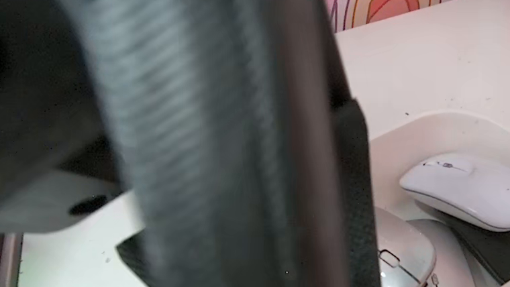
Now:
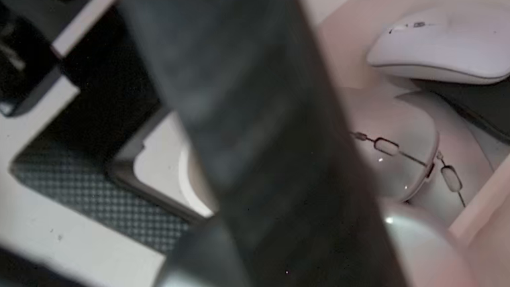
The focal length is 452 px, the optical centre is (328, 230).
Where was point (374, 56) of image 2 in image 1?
[405, 181]
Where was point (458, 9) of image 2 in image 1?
[485, 160]
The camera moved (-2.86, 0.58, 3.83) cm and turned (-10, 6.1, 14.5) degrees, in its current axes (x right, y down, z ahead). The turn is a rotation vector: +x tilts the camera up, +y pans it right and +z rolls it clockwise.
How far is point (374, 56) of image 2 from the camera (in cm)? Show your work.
In image 1: (405, 181)
Lens distortion: small, but non-square pixels can throw off triangulation
Depth ~ 33.8 cm
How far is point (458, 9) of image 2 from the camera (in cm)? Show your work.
In image 1: (485, 160)
Lens distortion: small, but non-square pixels can throw off triangulation
Depth ~ 31.9 cm
